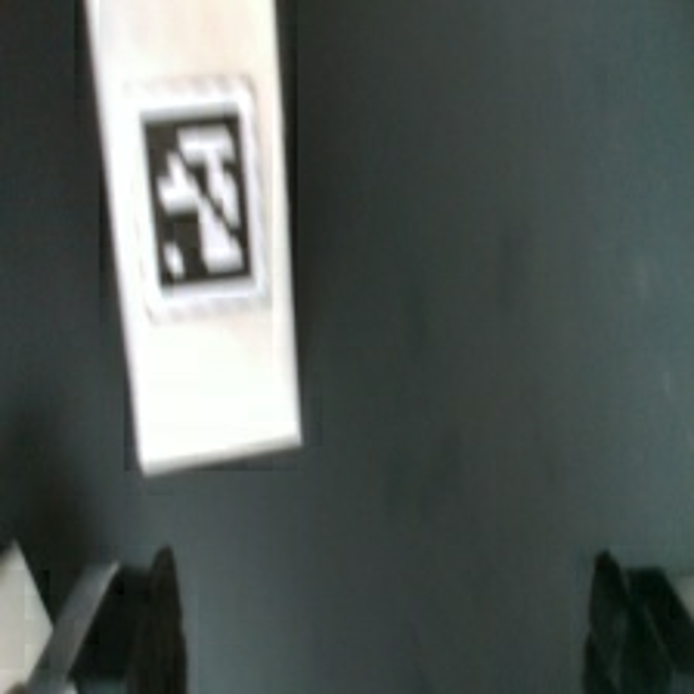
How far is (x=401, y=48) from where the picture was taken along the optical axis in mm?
137

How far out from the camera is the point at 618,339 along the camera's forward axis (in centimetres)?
15.8

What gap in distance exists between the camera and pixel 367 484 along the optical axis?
0.508 ft

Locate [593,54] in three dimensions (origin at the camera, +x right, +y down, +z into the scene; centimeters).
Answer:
(7.1, -4.7, 14.4)

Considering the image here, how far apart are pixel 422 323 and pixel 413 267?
1.0cm

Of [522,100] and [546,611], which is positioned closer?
[522,100]

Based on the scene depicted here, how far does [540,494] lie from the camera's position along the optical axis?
163 millimetres

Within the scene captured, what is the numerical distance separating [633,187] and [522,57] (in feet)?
0.143

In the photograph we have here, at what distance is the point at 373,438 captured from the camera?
15.3 cm

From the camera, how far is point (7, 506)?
5.56 inches

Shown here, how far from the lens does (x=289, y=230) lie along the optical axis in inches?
5.52

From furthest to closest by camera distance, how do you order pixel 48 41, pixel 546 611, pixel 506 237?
pixel 546 611
pixel 506 237
pixel 48 41

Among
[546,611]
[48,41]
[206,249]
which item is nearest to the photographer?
[206,249]

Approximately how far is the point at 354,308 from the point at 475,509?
0.056m

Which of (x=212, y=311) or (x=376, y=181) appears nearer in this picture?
(x=212, y=311)

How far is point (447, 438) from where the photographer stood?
0.512ft

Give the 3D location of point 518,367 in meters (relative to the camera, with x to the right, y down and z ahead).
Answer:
(0.053, 0.005, 0.156)

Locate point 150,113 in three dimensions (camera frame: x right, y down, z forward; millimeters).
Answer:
(-41, -26, 99)

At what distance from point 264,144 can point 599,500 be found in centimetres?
13.1

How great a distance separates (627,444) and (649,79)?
2.60 inches

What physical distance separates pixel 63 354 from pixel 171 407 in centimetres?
5.1

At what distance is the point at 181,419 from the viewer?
0.355 ft

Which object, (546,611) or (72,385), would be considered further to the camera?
(546,611)
